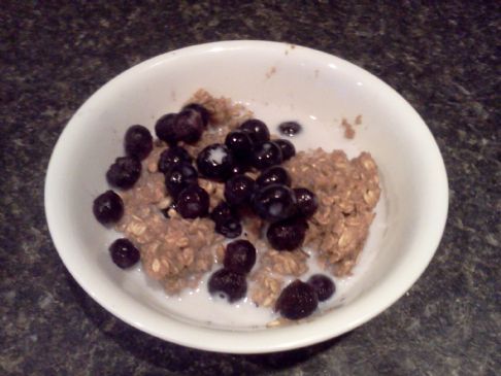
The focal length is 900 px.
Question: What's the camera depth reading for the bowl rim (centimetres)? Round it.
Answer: About 31 centimeters from the camera.

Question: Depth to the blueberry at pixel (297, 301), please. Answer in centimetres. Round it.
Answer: It's 33 centimeters away.

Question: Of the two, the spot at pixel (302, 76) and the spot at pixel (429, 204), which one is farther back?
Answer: That's the spot at pixel (302, 76).

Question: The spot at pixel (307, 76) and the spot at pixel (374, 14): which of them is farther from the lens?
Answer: The spot at pixel (374, 14) is the farther one.

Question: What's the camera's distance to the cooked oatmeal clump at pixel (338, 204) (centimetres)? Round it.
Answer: 35 centimeters.

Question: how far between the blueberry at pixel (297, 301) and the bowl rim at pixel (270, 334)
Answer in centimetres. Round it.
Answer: Roughly 3 centimeters.

